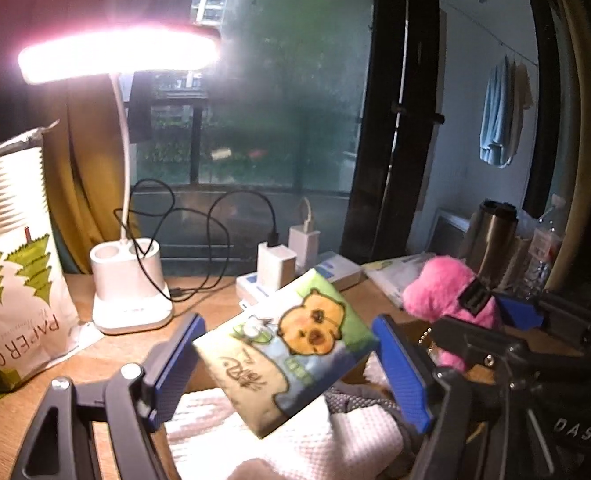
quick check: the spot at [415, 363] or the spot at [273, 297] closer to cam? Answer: the spot at [415, 363]
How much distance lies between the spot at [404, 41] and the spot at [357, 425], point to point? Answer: 24.6 inches
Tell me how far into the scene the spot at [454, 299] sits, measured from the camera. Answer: 5.0 inches
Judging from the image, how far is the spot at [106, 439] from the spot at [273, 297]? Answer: 7.8 inches
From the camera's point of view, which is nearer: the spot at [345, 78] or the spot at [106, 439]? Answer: the spot at [106, 439]
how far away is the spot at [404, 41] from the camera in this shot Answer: 16.1 inches
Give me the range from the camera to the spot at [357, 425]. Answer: 6.1 inches
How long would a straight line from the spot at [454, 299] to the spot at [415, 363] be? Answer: 2.7 inches
